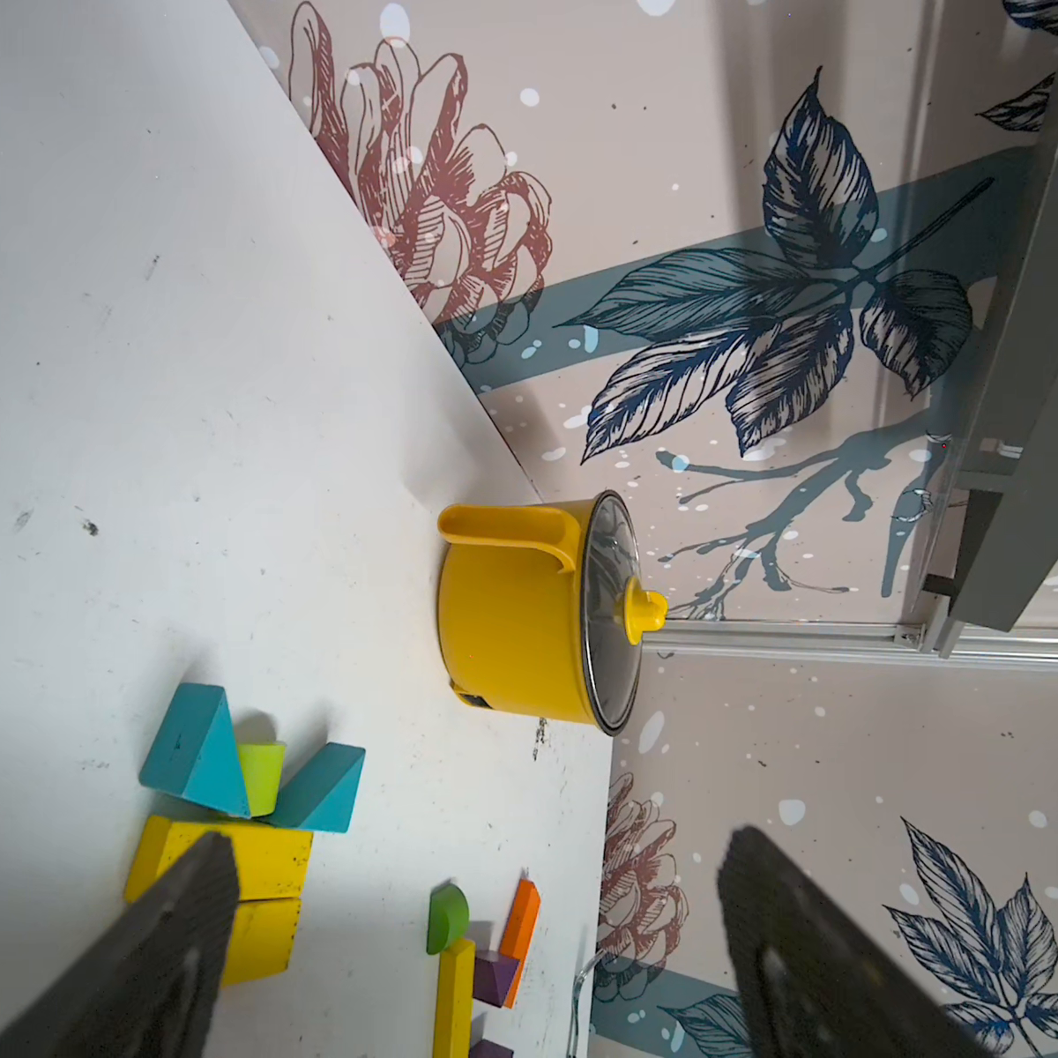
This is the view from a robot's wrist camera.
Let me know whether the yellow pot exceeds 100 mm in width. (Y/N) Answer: Y
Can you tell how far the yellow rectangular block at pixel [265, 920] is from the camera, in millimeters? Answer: 284
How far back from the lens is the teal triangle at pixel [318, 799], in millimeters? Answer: 303
